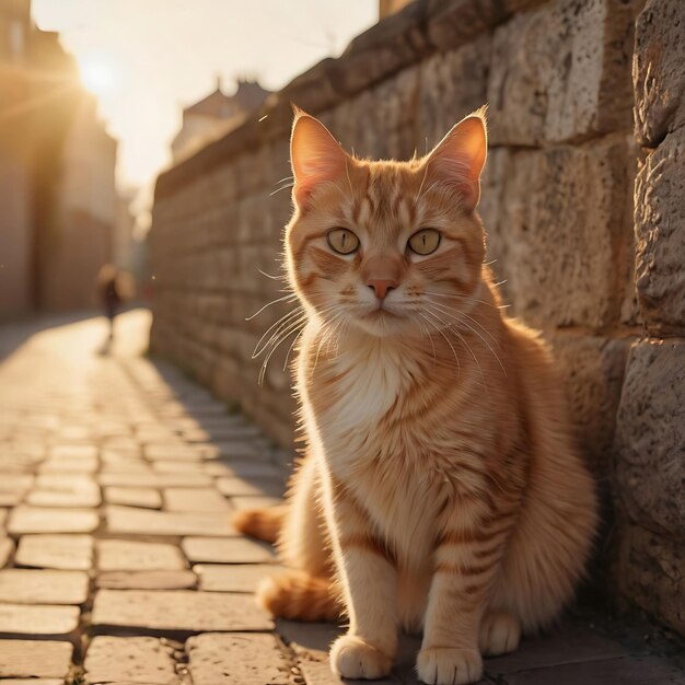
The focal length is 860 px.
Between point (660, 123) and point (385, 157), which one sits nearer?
point (660, 123)

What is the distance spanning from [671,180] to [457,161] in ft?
1.85

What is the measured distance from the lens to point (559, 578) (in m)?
2.43

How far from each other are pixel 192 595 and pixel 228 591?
0.40 feet

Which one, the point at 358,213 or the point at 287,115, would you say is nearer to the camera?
the point at 358,213

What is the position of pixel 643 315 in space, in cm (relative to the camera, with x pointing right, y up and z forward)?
(82, 7, 234)

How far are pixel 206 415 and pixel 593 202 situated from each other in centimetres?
460

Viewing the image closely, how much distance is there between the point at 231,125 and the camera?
23.9ft

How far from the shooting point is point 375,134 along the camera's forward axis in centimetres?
425

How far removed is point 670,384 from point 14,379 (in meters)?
8.27

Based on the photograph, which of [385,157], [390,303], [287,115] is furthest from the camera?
[287,115]

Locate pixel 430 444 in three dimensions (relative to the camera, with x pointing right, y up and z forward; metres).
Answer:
(0.23, -0.26, 2.19)

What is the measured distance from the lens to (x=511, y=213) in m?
3.10

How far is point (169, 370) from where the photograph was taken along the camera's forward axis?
33.6ft

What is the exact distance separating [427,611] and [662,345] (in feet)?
3.07

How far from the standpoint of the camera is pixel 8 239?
22.7 m

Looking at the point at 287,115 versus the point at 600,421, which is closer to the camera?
the point at 600,421

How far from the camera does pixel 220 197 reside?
25.6ft

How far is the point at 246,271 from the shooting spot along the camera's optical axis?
6.64 m

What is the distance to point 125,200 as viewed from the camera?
53031 millimetres

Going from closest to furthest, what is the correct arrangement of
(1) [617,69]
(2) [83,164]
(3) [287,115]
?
(1) [617,69] → (3) [287,115] → (2) [83,164]

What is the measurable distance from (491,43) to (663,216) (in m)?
1.34

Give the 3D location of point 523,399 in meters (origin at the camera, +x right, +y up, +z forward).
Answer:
(0.51, -0.16, 2.42)
